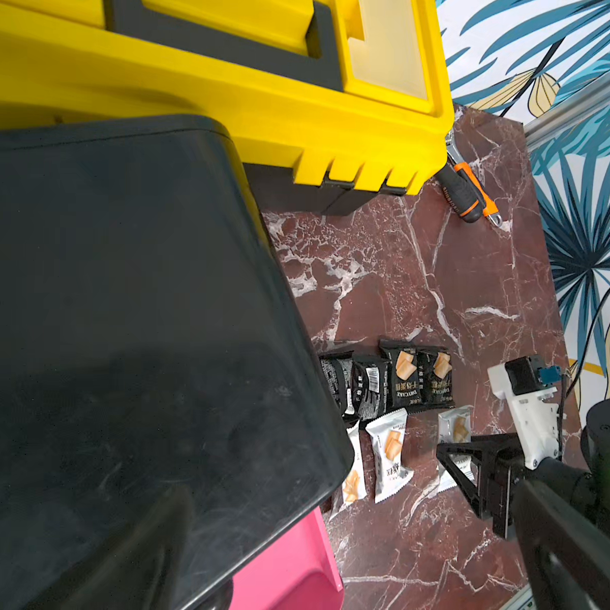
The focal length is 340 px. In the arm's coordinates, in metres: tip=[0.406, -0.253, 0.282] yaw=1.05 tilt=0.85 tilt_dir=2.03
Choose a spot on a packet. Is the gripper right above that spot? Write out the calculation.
Packet: pixel (388, 428)
Spot straight below the gripper: (262, 450)
Gap right in the picture ≈ 0.196 m
Gap up in the picture ≈ -0.020 m (as if seen from straight overhead; perspective puts the point's pixel above the landing spot)
Picture right, in the arm's axes = (cos(yaw), sin(yaw)) = (cos(1.05), sin(1.05)) = (0.498, 0.867)
Picture up, in the arm's axes = (-sin(yaw), cos(yaw)) = (-0.867, 0.498)
Move = gap right × picture right + gap up × picture up = 0.196 × (0.498, 0.867) + (-0.020) × (-0.867, 0.498) = (0.115, 0.160) m
New position = tip + move = (0.406, -0.253) + (0.115, 0.160) = (0.521, -0.093) m
Length of the move = √(0.115² + 0.160²) = 0.197 m
Lined up (within 0.02 m)? 0.197 ≥ 0.02, so no
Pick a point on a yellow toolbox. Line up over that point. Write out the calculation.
Yellow toolbox: pixel (320, 81)
Spot straight below the gripper: (262, 450)
Gap right in the picture ≈ 0.026 m
Gap up in the picture ≈ 0.203 m
Picture right, in the arm's axes = (cos(yaw), sin(yaw)) = (cos(1.05), sin(1.05)) = (0.498, 0.867)
Picture up, in the arm's axes = (-sin(yaw), cos(yaw)) = (-0.867, 0.498)
Move = gap right × picture right + gap up × picture up = 0.026 × (0.498, 0.867) + 0.203 × (-0.867, 0.498) = (-0.163, 0.124) m
New position = tip + move = (0.406, -0.253) + (-0.163, 0.124) = (0.243, -0.129) m
Length of the move = √((-0.163)² + 0.124²) = 0.205 m
Already lined up (within 0.02 m)? 0.205 ≥ 0.02, so no
